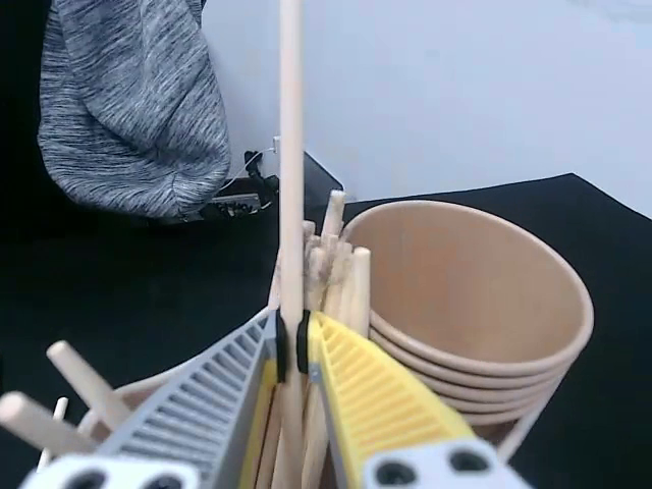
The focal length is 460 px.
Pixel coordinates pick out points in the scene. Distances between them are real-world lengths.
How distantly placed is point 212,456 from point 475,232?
12.9 centimetres

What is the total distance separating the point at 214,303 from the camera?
34.4cm

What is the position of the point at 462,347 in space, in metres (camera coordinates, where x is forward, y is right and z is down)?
(0.189, 0.060, 0.045)

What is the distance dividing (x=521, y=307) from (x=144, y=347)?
0.23 metres

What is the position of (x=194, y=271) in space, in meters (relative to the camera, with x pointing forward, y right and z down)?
(0.369, -0.096, 0.027)

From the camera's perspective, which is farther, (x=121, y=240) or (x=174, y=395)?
(x=121, y=240)

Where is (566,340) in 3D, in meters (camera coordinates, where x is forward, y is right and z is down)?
(0.134, 0.072, 0.029)

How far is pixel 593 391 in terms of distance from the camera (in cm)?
34.0

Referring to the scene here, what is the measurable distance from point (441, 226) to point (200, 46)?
0.979 feet

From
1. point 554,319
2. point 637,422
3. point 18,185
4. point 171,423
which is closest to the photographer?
point 171,423

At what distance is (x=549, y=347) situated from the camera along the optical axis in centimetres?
14.8

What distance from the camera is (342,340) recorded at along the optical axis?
0.370ft

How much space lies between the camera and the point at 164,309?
1.092 feet

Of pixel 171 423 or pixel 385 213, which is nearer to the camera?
pixel 171 423

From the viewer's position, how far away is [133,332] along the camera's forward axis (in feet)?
1.03

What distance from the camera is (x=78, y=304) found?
329mm

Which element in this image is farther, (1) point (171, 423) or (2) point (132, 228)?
(2) point (132, 228)

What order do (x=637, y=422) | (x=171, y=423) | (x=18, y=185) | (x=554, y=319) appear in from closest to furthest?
(x=171, y=423), (x=554, y=319), (x=637, y=422), (x=18, y=185)

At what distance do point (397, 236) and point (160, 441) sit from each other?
117 mm

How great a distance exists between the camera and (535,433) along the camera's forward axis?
0.30m

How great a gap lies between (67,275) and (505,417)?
32.7cm

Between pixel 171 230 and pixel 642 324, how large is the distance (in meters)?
0.42

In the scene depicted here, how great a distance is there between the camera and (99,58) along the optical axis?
38.4 cm
